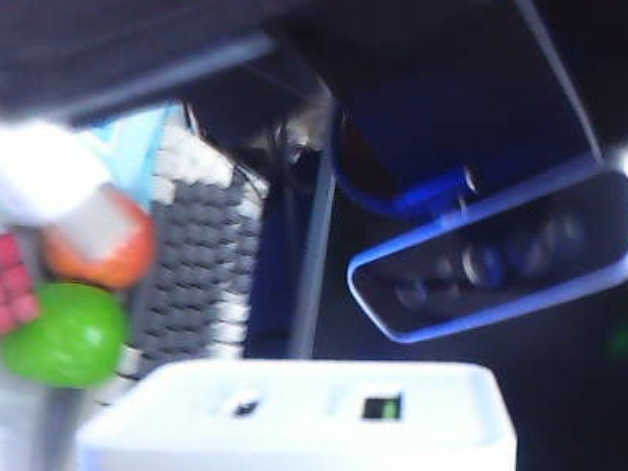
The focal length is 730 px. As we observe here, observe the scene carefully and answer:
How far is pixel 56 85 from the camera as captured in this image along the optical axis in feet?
0.284

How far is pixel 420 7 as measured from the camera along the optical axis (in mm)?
128

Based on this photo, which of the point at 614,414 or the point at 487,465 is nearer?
the point at 487,465

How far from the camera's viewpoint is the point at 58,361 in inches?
19.24

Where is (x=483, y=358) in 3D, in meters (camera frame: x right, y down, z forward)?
(0.103, 0.075, 0.433)

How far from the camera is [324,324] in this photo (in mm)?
515

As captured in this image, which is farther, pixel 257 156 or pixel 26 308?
pixel 257 156

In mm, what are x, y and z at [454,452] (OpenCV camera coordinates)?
(14, 21, 69)

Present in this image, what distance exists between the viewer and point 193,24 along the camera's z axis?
0.324 ft

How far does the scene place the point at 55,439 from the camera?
0.544 m

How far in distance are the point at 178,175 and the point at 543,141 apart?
1.649 feet

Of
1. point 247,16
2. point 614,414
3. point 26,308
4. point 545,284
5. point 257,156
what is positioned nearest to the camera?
point 247,16

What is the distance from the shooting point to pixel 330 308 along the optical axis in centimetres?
51.7

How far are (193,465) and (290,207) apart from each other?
2.045ft

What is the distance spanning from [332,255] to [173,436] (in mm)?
461

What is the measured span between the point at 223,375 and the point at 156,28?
44mm

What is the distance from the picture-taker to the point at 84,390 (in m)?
0.542

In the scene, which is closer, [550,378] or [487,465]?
[487,465]

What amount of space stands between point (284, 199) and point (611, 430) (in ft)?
1.318

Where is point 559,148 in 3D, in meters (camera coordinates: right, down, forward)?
(0.050, -0.018, 0.147)

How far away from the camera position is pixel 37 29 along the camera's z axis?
88 millimetres

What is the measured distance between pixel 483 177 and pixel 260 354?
54.1cm

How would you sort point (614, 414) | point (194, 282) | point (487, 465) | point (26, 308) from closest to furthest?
point (487, 465) → point (614, 414) → point (26, 308) → point (194, 282)
